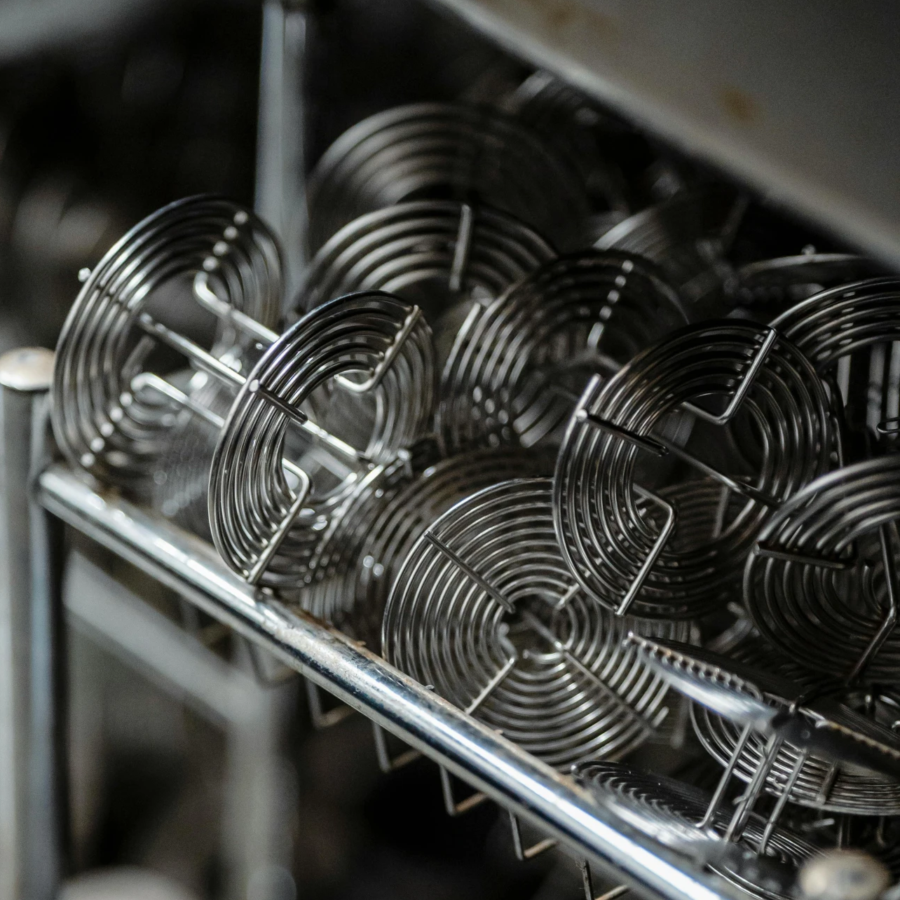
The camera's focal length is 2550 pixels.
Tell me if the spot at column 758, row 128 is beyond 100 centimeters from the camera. No.
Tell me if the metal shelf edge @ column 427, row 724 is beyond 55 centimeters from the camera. Yes.
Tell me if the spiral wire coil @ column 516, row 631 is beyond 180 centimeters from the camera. No.
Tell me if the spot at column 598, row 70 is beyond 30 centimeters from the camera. Yes.
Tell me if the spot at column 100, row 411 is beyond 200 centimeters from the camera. No.
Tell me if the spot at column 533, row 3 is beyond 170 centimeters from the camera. No.
